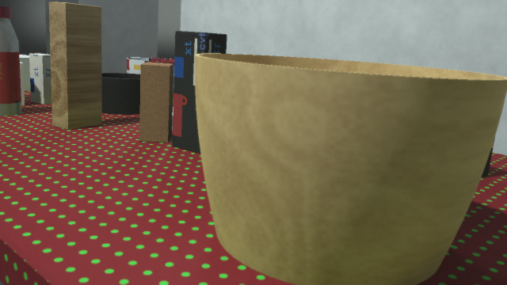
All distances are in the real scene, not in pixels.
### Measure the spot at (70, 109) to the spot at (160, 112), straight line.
approximately 11.1 centimeters

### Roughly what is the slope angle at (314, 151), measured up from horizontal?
approximately 83 deg

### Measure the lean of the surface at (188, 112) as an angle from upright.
approximately 0 deg

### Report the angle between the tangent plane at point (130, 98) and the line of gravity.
approximately 0 deg

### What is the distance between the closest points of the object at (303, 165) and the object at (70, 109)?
approximately 26.3 centimeters

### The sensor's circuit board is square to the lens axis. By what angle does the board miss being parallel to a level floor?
approximately 77 deg

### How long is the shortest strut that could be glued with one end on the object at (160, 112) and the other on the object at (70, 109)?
approximately 7.0 centimeters

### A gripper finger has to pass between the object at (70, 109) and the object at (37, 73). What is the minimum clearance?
approximately 14.2 centimeters

